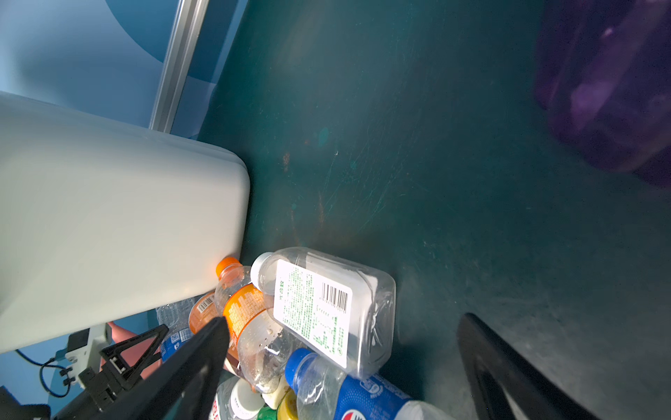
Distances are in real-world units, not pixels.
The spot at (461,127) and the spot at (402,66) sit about 0.072 metres from each other.
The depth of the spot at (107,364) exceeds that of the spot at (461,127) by 0.162 metres.
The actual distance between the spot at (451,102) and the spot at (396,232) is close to 0.098 metres.
